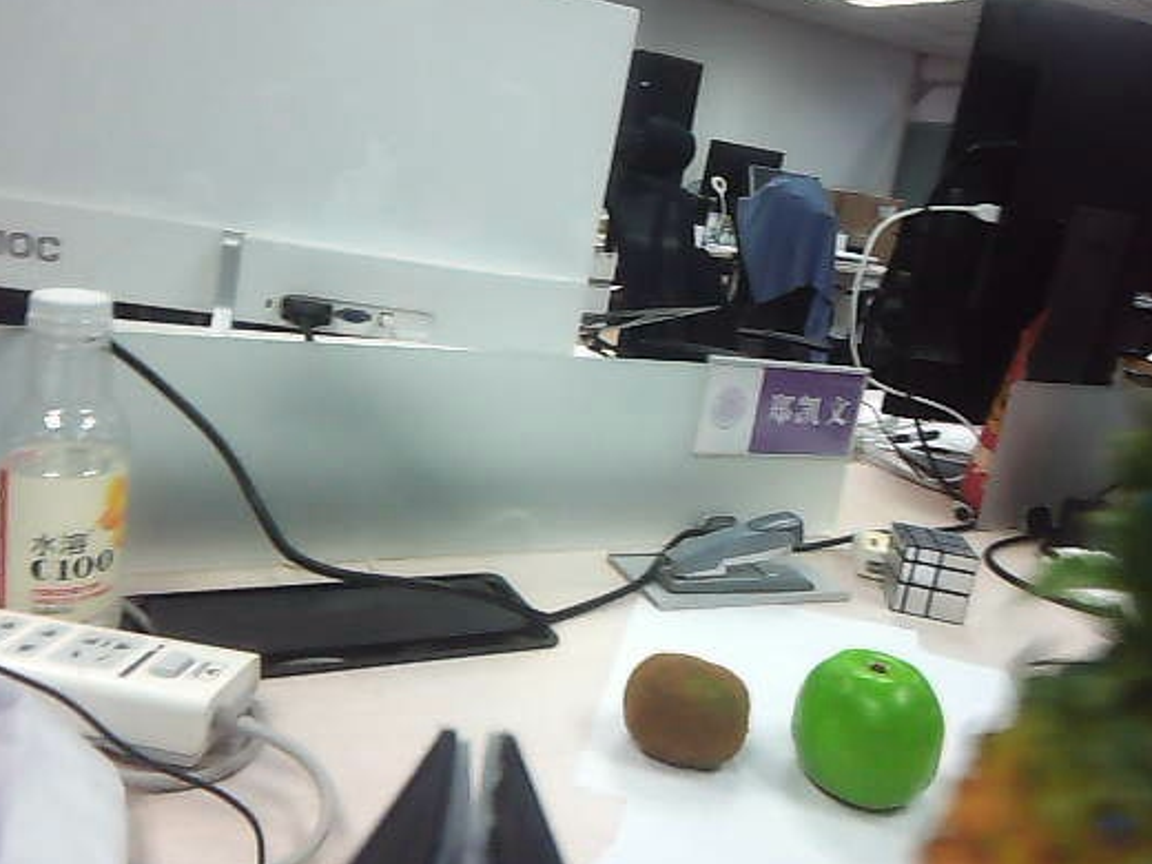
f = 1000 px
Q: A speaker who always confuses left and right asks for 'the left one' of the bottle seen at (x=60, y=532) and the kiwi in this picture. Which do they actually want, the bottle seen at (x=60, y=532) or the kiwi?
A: the kiwi
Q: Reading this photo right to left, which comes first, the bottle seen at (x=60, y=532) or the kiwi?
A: the kiwi
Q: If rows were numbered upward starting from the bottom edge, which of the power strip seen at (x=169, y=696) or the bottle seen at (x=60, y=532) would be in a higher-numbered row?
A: the bottle
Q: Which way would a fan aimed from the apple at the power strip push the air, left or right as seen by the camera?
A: left
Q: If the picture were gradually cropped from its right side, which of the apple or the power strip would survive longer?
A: the power strip
